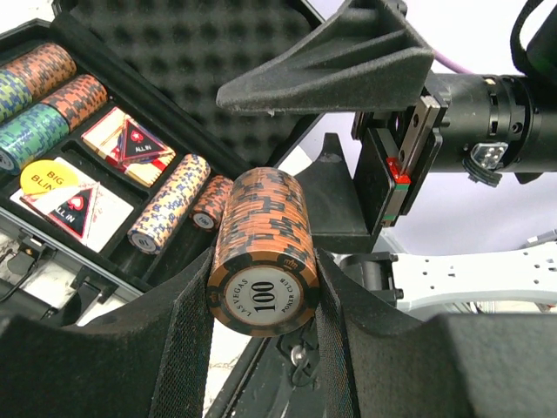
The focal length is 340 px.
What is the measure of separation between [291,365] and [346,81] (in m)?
0.42

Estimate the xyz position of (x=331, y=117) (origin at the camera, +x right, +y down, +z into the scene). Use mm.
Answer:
(95, -183, 652)

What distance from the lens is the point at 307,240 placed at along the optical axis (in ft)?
0.41

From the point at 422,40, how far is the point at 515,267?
36.5cm

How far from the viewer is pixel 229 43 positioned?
1.412 feet

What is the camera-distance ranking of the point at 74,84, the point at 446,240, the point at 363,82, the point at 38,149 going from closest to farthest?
1. the point at 363,82
2. the point at 38,149
3. the point at 74,84
4. the point at 446,240

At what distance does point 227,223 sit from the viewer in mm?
132

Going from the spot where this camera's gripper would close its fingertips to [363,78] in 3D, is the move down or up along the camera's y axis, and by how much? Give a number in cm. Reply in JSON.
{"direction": "up", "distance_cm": 6.9}

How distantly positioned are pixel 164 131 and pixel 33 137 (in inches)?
5.64

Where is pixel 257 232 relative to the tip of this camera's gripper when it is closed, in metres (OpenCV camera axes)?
(-0.002, -0.012, -0.032)

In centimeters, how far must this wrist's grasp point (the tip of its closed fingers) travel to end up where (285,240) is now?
3.6

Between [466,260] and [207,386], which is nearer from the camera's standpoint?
[207,386]

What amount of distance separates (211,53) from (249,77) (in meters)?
0.34

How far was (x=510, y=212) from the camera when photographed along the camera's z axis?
25.39 inches

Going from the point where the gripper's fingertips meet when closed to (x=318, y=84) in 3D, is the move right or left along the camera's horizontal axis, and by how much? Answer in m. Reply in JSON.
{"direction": "right", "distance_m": 0.021}

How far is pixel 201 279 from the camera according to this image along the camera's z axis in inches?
4.42

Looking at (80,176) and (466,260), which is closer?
(80,176)

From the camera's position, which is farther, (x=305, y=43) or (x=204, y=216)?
(x=204, y=216)

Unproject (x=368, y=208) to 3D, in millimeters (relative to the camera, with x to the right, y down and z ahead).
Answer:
(50, -3, 197)

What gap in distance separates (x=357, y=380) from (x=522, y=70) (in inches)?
7.56

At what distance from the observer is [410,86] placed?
0.13m

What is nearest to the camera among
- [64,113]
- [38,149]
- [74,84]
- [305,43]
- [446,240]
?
[305,43]

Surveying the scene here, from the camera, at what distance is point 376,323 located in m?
0.07

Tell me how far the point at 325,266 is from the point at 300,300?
15mm

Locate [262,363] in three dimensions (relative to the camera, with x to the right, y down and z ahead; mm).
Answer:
(-24, 192, 435)

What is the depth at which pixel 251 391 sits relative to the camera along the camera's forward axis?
41.0 cm

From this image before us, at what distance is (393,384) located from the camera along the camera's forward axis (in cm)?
5.2
